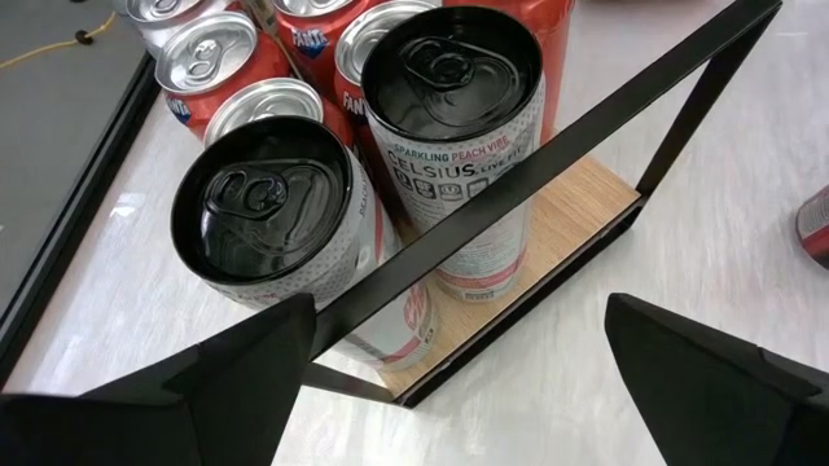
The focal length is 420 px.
Input: How far am I from the red canned beverage at (x=220, y=56), measured at the fingertips, in centimetres? Roughly is fine. Tell me briefly.
Output: Measured at the fingertips, my distance to the red canned beverage at (x=220, y=56) is 18cm.
Input: How far am I from the red can at (x=280, y=96), measured at the fingertips, in centimetres? Roughly is fine. Tell me briefly.
Output: Measured at the fingertips, my distance to the red can at (x=280, y=96) is 13cm.
